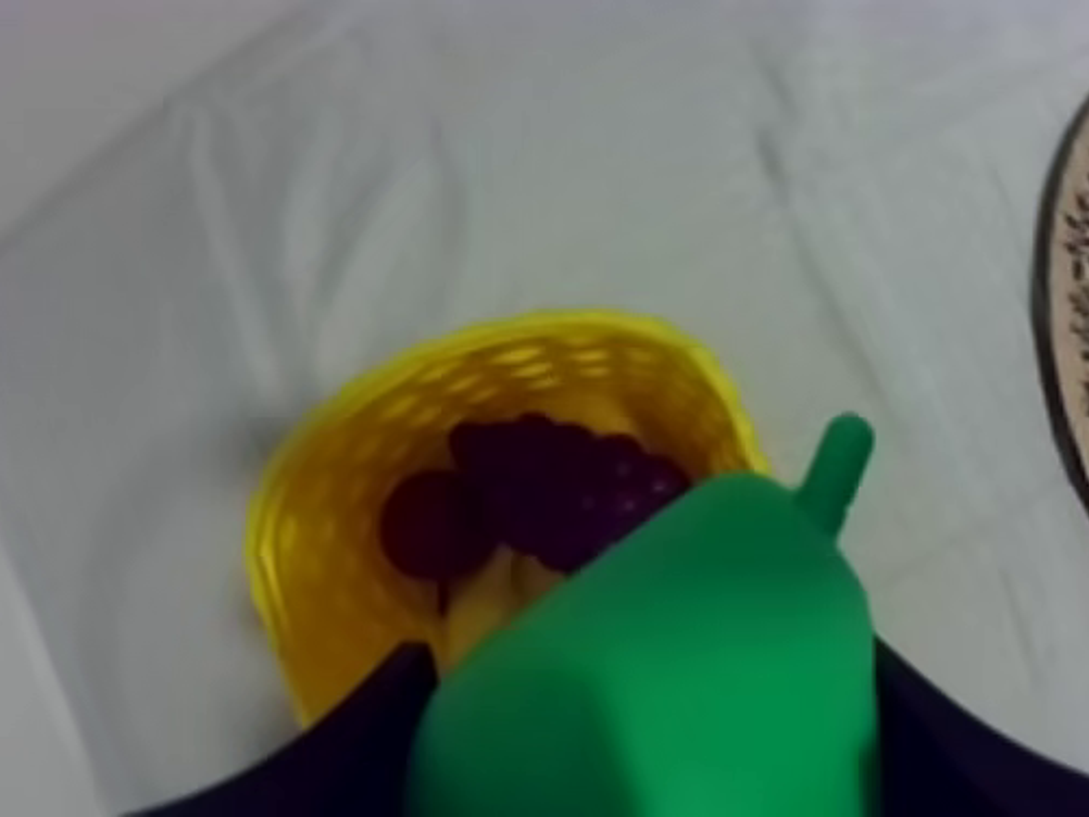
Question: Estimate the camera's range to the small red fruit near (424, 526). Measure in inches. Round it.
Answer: 14 in

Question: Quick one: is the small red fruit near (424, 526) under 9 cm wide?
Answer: yes

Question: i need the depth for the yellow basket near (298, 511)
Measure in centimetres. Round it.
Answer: 30 cm

